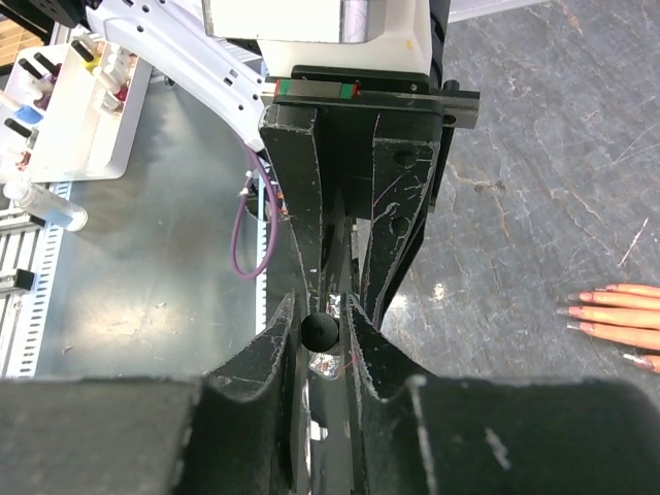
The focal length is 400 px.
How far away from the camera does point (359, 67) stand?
143 millimetres

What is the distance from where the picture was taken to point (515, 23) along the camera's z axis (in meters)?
0.580

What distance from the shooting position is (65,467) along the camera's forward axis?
0.101 feet

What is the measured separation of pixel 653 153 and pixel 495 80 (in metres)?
0.211

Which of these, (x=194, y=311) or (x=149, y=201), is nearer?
(x=194, y=311)

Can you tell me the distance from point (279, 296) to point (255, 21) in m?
0.445

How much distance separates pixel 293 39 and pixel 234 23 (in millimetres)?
15

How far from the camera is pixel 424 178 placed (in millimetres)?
144

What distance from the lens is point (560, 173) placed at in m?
0.490

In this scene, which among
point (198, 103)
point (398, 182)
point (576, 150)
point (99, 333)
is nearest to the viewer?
point (398, 182)

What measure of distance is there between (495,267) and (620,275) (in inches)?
5.08

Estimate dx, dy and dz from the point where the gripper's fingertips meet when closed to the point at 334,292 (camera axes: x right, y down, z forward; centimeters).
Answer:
(0.5, 0.0, 4.6)

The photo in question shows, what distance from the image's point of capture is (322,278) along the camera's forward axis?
0.183 meters

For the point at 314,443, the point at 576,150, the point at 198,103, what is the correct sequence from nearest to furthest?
the point at 314,443, the point at 576,150, the point at 198,103

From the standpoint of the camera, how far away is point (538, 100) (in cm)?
52.9

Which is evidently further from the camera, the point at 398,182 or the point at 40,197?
the point at 40,197

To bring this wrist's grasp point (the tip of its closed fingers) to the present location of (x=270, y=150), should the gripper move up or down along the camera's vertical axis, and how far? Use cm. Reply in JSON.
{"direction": "up", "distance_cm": 5.8}

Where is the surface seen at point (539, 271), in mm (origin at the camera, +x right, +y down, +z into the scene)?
(242, 27, 459)

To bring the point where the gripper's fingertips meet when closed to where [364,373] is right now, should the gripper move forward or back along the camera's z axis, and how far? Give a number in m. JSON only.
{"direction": "back", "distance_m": 0.069}

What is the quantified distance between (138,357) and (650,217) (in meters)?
0.653

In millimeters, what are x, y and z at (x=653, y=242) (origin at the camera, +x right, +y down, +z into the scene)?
(359, -6, 441)

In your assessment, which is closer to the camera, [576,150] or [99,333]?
[576,150]

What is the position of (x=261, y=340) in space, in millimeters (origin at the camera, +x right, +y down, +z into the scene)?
(-17, 23, 100)

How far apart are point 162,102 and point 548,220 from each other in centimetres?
62.9

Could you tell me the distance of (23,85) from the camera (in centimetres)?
72.5

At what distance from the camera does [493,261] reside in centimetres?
47.5

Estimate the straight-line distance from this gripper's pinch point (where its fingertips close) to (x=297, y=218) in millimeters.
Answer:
42
